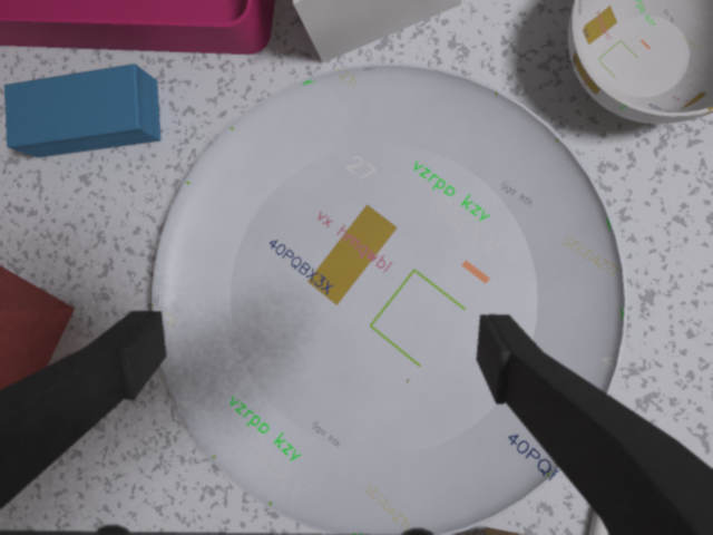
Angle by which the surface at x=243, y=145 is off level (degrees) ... 25°
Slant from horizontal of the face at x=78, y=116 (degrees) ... 0°
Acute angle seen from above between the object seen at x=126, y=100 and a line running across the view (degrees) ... 5°
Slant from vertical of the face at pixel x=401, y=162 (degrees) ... 90°
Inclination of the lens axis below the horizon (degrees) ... 81°
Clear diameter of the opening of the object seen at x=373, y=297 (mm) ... 275 millimetres
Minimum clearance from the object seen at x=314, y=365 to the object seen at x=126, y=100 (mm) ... 42 millimetres
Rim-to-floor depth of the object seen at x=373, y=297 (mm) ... 19 millimetres
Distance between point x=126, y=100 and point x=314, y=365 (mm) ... 204 millimetres
